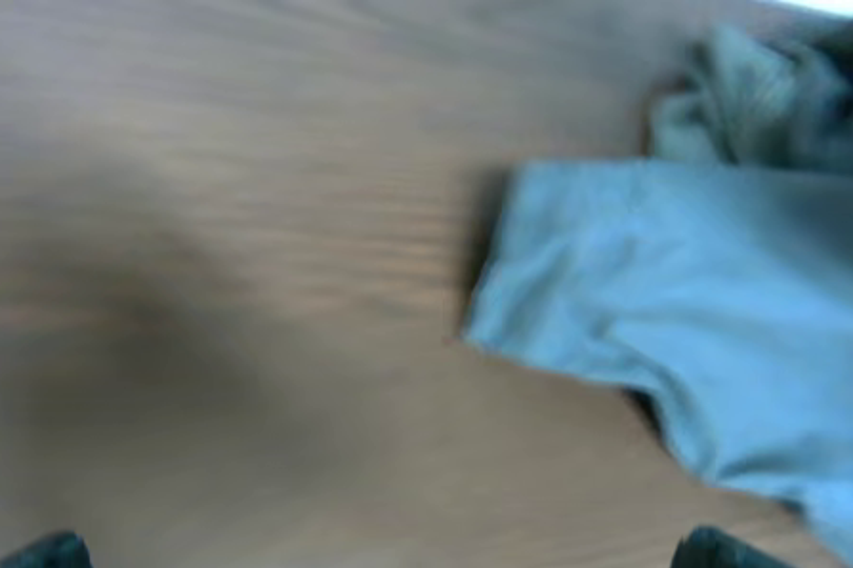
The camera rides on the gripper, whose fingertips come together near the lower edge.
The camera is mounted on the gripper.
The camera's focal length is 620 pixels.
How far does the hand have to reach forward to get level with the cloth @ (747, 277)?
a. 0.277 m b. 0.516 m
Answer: a
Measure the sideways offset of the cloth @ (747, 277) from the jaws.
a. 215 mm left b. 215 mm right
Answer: b
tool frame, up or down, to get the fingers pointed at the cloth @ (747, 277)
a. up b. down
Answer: b
